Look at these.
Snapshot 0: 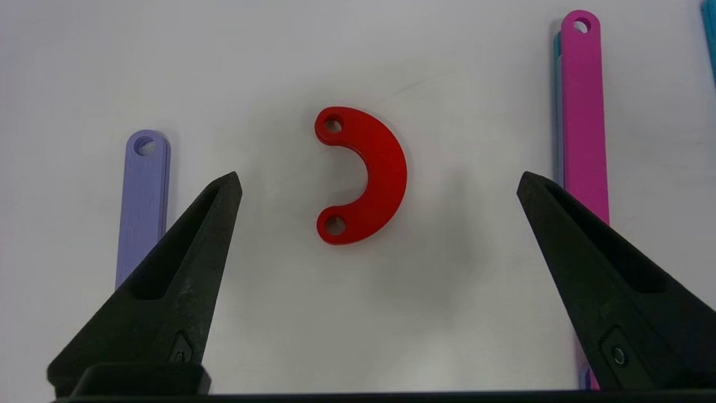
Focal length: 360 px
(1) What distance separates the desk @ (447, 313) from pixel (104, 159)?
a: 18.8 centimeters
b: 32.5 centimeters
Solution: a: 18.8 centimeters
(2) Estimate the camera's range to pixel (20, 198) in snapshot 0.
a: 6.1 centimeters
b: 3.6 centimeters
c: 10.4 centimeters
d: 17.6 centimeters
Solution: d: 17.6 centimeters
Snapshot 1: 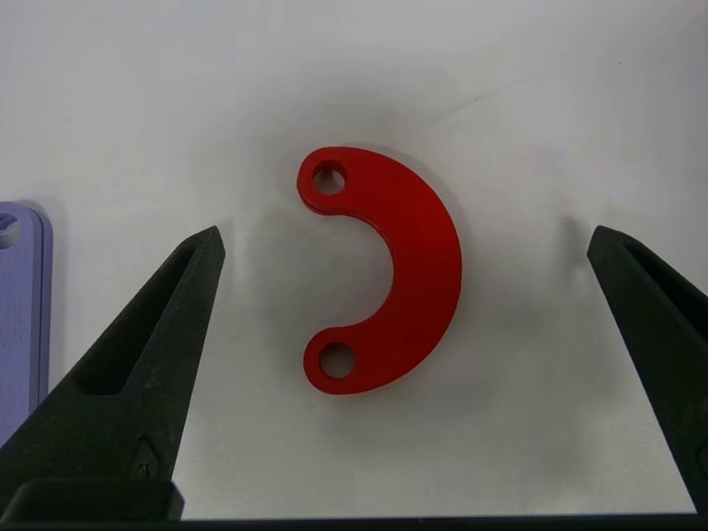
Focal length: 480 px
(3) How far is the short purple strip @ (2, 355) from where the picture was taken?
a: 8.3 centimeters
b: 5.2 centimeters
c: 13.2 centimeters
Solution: c: 13.2 centimeters
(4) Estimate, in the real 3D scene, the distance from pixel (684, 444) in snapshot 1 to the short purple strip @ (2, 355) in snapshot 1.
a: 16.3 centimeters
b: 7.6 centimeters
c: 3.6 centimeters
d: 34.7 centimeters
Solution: a: 16.3 centimeters
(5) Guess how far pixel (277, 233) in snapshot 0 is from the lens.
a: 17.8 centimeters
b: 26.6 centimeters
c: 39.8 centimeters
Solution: a: 17.8 centimeters
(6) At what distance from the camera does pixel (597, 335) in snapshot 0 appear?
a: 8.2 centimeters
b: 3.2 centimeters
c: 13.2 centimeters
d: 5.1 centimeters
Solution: a: 8.2 centimeters
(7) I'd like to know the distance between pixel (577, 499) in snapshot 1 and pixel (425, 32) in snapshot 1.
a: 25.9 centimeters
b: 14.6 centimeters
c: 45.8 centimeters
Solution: b: 14.6 centimeters
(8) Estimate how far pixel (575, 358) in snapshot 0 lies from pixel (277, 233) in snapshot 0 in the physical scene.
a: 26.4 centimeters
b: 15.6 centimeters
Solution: b: 15.6 centimeters
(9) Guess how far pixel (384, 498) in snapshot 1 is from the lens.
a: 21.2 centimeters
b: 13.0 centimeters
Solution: b: 13.0 centimeters
